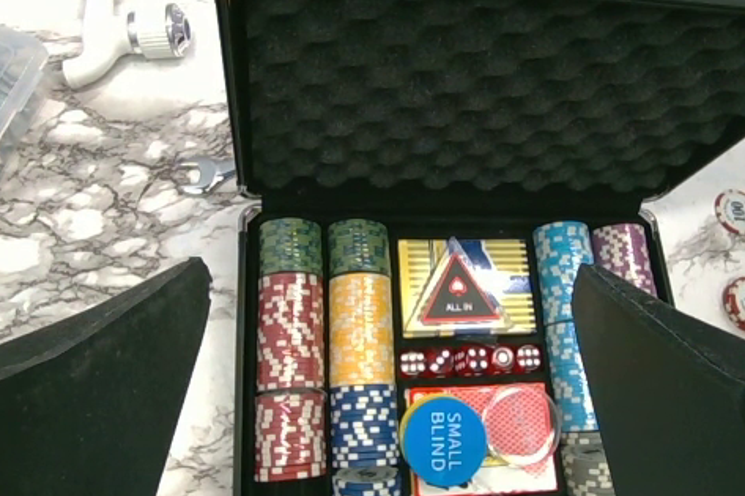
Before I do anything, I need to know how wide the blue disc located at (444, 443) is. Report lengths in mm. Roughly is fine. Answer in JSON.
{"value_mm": 50}
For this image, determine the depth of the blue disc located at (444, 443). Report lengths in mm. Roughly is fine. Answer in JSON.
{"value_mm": 362}
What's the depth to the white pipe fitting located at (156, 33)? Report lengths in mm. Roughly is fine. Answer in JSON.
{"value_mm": 429}
